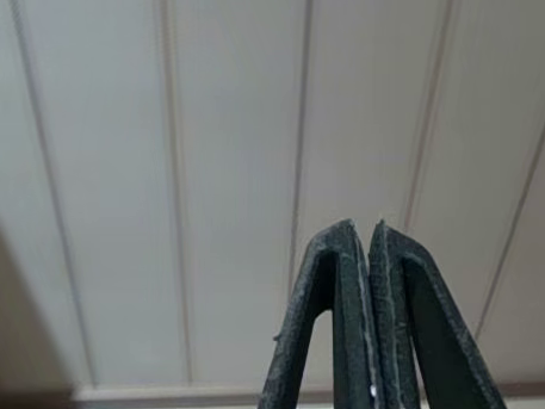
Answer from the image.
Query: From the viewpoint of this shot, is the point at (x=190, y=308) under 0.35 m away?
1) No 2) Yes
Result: 1) No
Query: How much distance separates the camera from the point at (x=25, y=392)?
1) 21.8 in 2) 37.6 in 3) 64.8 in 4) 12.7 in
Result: 2) 37.6 in
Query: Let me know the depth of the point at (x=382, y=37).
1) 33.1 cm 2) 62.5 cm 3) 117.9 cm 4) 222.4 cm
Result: 2) 62.5 cm
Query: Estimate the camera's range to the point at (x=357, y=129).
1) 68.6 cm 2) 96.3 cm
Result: 1) 68.6 cm
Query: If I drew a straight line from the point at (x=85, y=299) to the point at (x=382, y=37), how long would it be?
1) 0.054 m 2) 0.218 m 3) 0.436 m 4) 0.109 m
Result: 3) 0.436 m
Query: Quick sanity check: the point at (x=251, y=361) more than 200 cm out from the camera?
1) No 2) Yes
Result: 1) No
